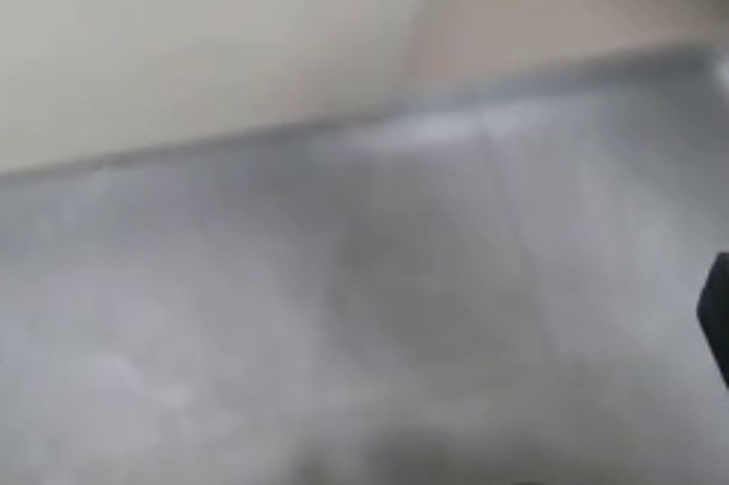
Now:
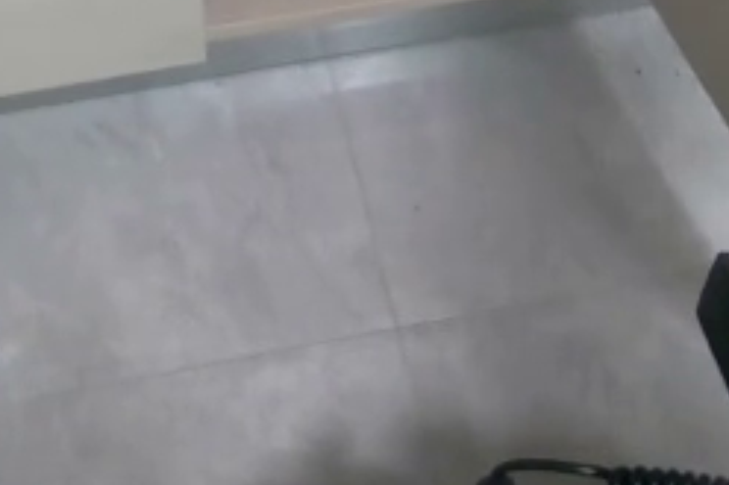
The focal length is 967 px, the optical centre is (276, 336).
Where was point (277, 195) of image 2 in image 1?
[434, 238]
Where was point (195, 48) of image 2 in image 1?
[379, 93]
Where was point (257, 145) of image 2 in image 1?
[411, 189]
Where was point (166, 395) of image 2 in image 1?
[335, 438]
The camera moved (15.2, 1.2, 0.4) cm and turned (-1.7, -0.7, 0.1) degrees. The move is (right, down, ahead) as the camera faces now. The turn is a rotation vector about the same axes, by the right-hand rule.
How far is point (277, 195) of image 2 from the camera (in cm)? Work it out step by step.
Same point in image 1: (434, 238)
Lens distortion: small
With the camera's turn undone = (434, 238) rotated by (1.7, 0.7, -0.1) degrees = (447, 208)
Parallax in x = 447 - 277 = 170 px
Pixels from centre = 447 - 276 = 171 px
Depth = (focal length * move right - pixels from centre * move ahead) / parallax = (967 * 15.2 - 171 * 0.4) / 170 = (14698.4 - 68.4) / 170 = 14630 / 170 = 86.1 cm
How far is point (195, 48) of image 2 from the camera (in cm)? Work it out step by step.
Same point in image 1: (379, 93)
Lens distortion: small
With the camera's turn undone = (379, 93) rotated by (1.7, 0.7, -0.1) degrees = (391, 62)
Parallax in x = 391 - 195 = 196 px
Pixels from centre = 391 - 276 = 115 px
Depth = (focal length * move right - pixels from centre * move ahead) / parallax = (967 * 15.2 - 115 * 0.4) / 196 = (14698.4 - 46) / 196 = 14652.4 / 196 = 74.8 cm
